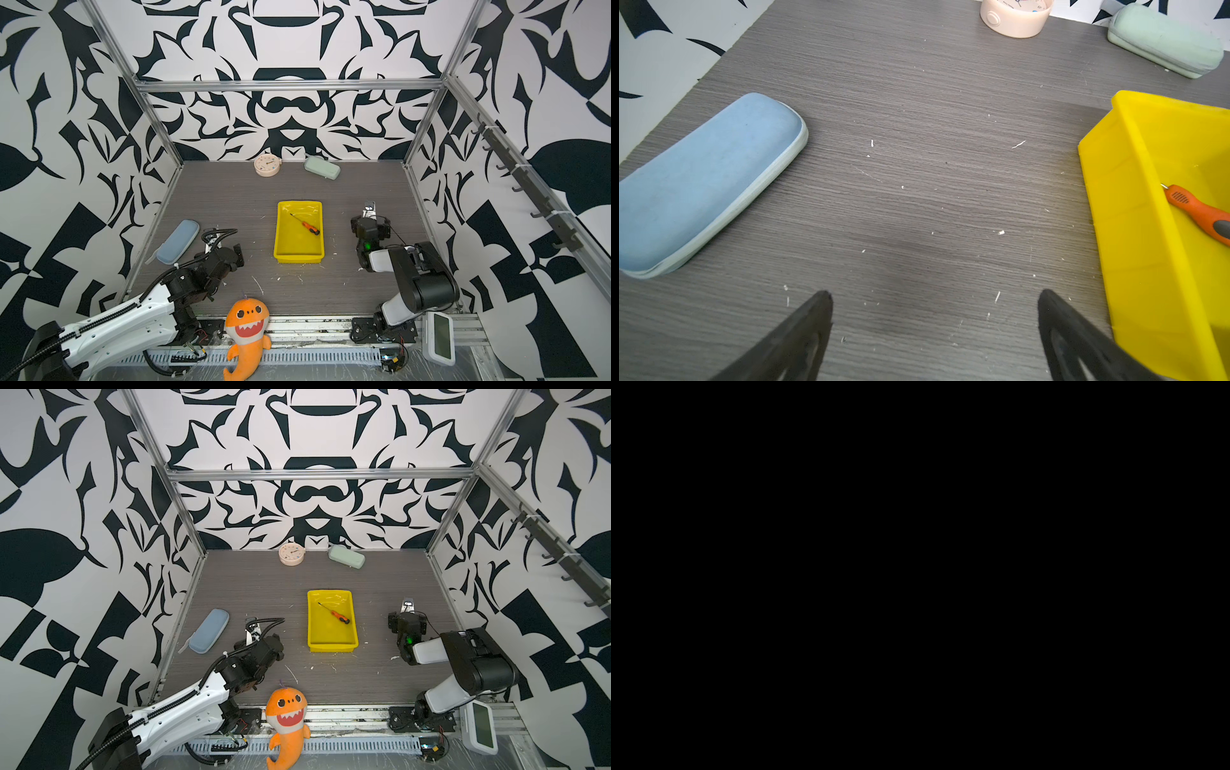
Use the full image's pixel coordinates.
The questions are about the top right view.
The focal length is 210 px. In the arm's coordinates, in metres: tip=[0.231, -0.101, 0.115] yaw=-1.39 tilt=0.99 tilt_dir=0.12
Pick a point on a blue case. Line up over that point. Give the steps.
Blue case: at (702, 184)
Spot straight below the gripper: (914, 311)
Gap right in the picture ≈ -0.189 m
Gap up in the picture ≈ 0.090 m
Picture right, in the arm's axes = (cos(yaw), sin(yaw)) = (cos(-1.39), sin(-1.39)) = (0.180, -0.984)
Picture up, in the arm's axes = (-sin(yaw), cos(yaw)) = (0.984, 0.180)
Move = gap right × picture right + gap up × picture up = -0.189 × (0.180, -0.984) + 0.090 × (0.984, 0.180) = (0.055, 0.202) m
Target = tip + move = (0.231, -0.101) + (0.055, 0.202) = (0.286, 0.101) m
Length of the move = √(0.055² + 0.202²) = 0.209 m
Already lined up (within 0.02 m)? 0.209 ≥ 0.02, so no
